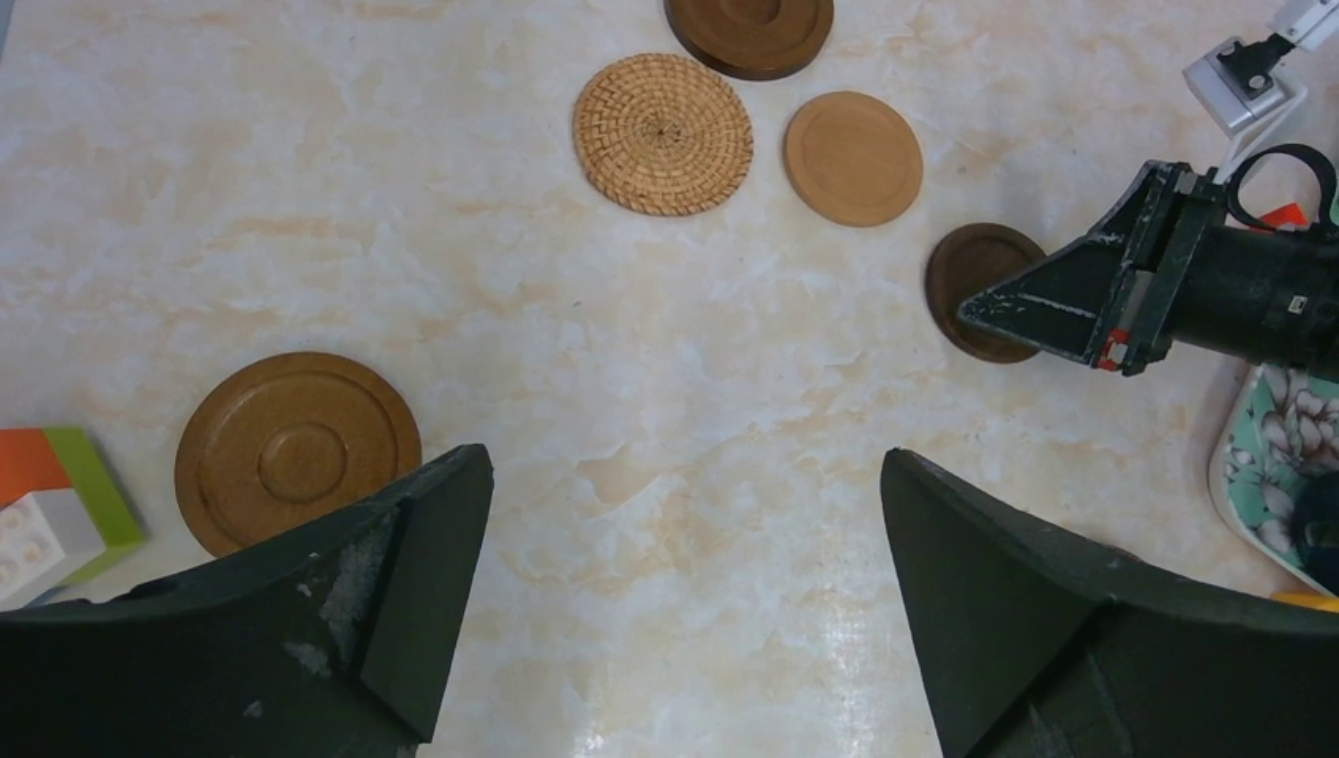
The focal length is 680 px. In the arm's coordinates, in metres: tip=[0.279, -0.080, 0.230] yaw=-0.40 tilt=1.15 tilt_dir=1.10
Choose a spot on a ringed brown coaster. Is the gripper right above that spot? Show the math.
Ringed brown coaster: pixel (299, 438)
Where the gripper would land: (613, 528)
Error right in the image ≈ -0.156 m
Error up in the image ≈ 0.039 m
Image right, in the arm's axes = (cos(yaw), sin(yaw)) = (cos(-0.40), sin(-0.40)) = (0.921, -0.389)
Image up, in the arm's axes = (-sin(yaw), cos(yaw)) = (0.389, 0.921)
Move = error right * image right + error up * image up = -0.156 * (0.921, -0.389) + 0.039 * (0.389, 0.921) = (-0.129, 0.097) m
Goal = tip + move = (0.279, -0.080) + (-0.129, 0.097) = (0.150, 0.017) m
Distance to move = sqrt((-0.129)^2 + 0.097^2) = 0.161 m
Lined up (within 0.02 m)? 0.161 >= 0.02, so no
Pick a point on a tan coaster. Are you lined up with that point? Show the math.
Tan coaster: pixel (853, 149)
Where the gripper would land: (613, 528)
Error right in the image ≈ 0.139 m
Error up in the image ≈ 0.231 m
Image right, in the arm's axes = (cos(yaw), sin(yaw)) = (cos(-0.40), sin(-0.40)) = (0.921, -0.389)
Image up, in the arm's axes = (-sin(yaw), cos(yaw)) = (0.389, 0.921)
Move = error right * image right + error up * image up = 0.139 * (0.921, -0.389) + 0.231 * (0.389, 0.921) = (0.218, 0.159) m
Goal = tip + move = (0.279, -0.080) + (0.218, 0.159) = (0.497, 0.079) m
Distance to move = sqrt(0.218^2 + 0.159^2) = 0.270 m
Lined up (within 0.02 m)? 0.270 >= 0.02, so no
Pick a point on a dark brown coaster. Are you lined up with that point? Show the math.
Dark brown coaster: pixel (755, 38)
Where the gripper would land: (613, 528)
Error right in the image ≈ 0.076 m
Error up in the image ≈ 0.299 m
Image right, in the arm's axes = (cos(yaw), sin(yaw)) = (cos(-0.40), sin(-0.40)) = (0.921, -0.389)
Image up, in the arm's axes = (-sin(yaw), cos(yaw)) = (0.389, 0.921)
Move = error right * image right + error up * image up = 0.076 * (0.921, -0.389) + 0.299 * (0.389, 0.921) = (0.186, 0.246) m
Goal = tip + move = (0.279, -0.080) + (0.186, 0.246) = (0.465, 0.166) m
Distance to move = sqrt(0.186^2 + 0.246^2) = 0.308 m
Lined up (within 0.02 m)? 0.308 >= 0.02, so no
